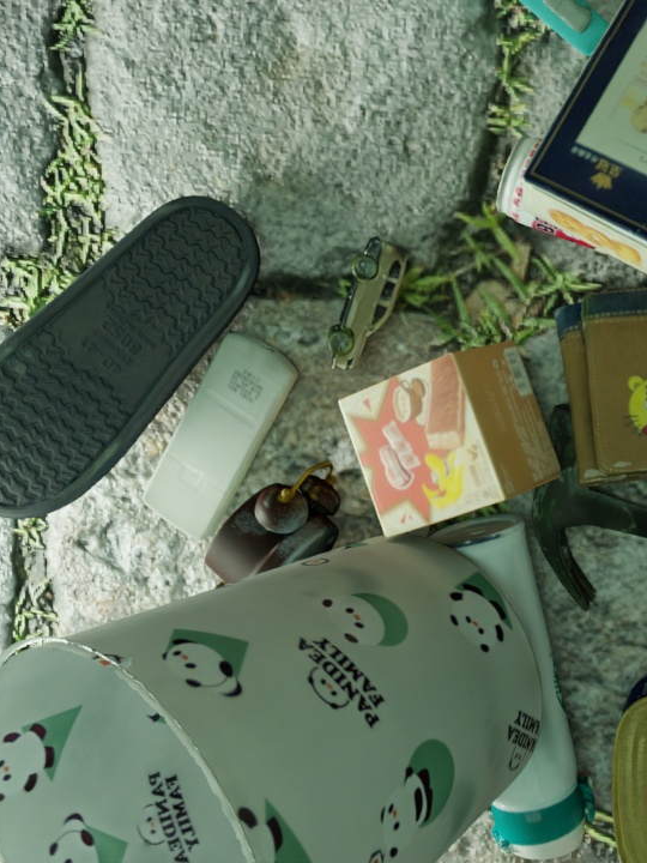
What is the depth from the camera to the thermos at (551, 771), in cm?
72.7
